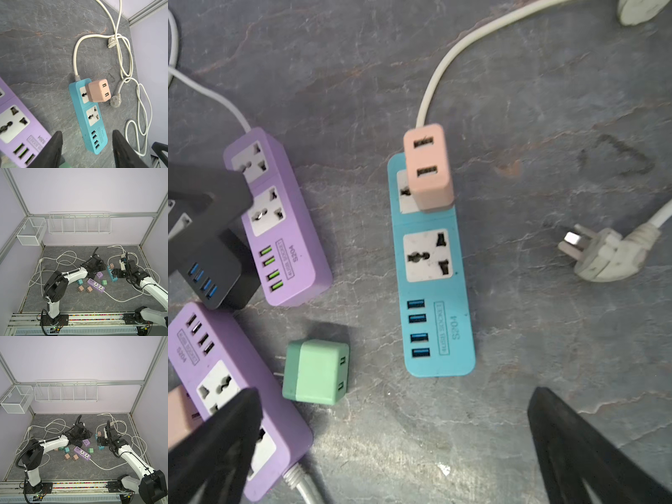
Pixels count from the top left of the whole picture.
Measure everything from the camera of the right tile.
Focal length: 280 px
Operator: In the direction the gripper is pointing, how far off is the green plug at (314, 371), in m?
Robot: 0.093 metres.
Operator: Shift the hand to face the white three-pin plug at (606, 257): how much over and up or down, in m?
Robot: Right 0.135 metres / up 0.000 metres.
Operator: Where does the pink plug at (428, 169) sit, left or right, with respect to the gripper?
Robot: Right.
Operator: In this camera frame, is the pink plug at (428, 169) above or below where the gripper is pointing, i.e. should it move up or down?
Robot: Up.
